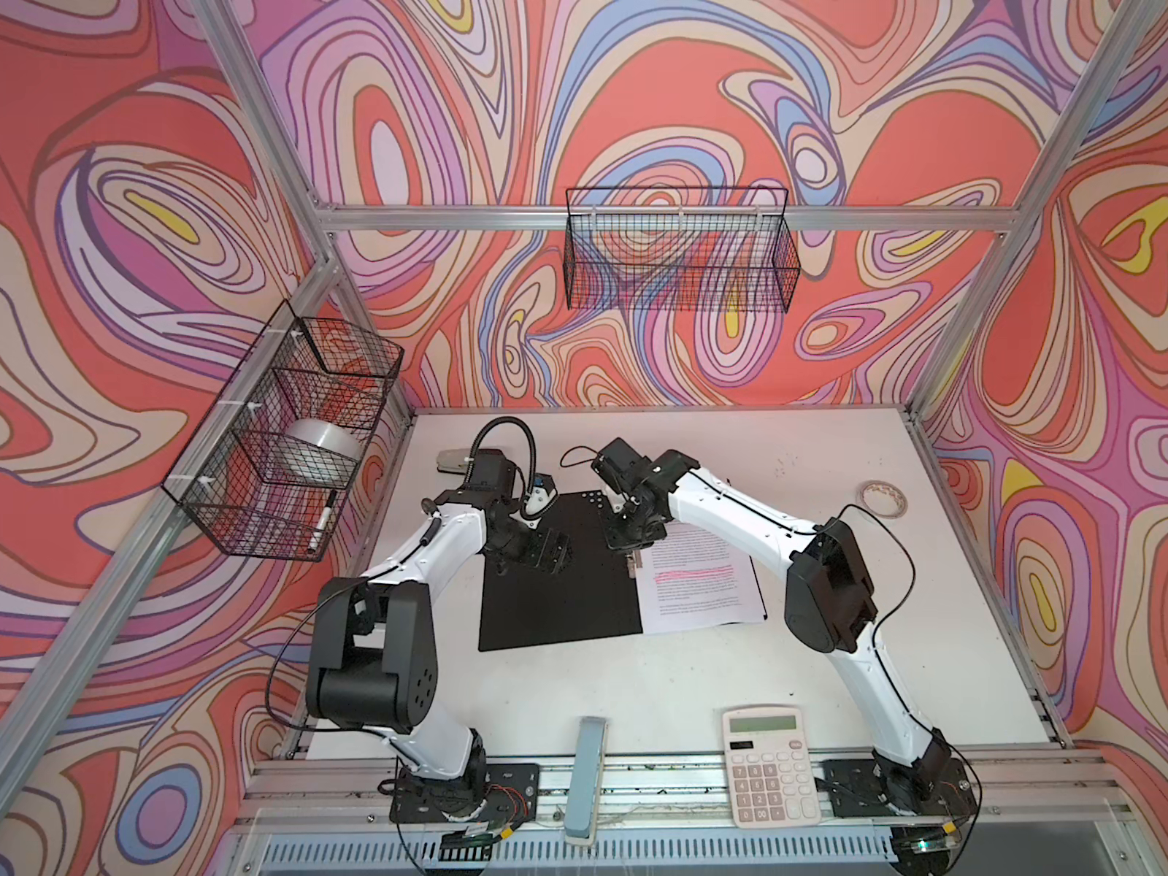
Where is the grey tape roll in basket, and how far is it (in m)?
(346, 444), 0.750 m
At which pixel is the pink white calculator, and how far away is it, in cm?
(773, 782), 73.7 cm
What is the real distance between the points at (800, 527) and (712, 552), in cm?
41.9
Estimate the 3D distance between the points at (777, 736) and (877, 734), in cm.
17.0
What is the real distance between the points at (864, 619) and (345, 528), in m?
0.921
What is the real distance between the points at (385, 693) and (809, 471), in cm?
90.2
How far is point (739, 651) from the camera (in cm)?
88.4
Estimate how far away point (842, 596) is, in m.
0.587
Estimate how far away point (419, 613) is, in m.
0.466
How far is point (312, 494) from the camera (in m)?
0.775
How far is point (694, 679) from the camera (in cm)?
85.5
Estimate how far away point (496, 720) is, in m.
0.860
